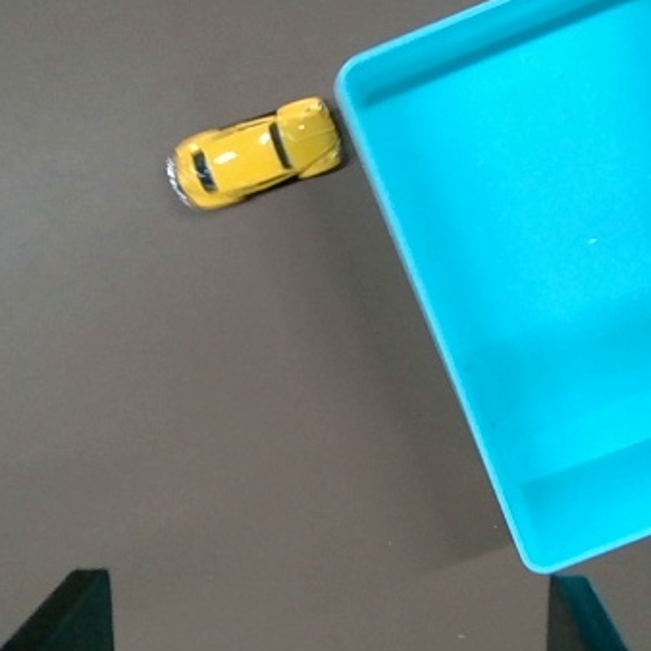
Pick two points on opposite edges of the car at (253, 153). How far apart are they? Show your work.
Actual size ≈ 4.5 cm
Edges: (243, 122), (266, 190)
Apparent size = √((266 - 243)² + (190 - 122)²) = 72 px
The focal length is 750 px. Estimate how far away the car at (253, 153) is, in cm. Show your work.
Depth = focal length · actual size / apparent size = 750 · 4.5 / 72 = 46.9 cm
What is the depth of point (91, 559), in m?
0.56
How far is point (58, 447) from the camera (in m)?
0.54
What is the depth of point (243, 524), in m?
0.55
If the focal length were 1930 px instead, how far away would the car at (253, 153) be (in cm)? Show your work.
Depth = focal length · actual size / apparent size = 1930 · 4.5 / 72 = 120.6 cm
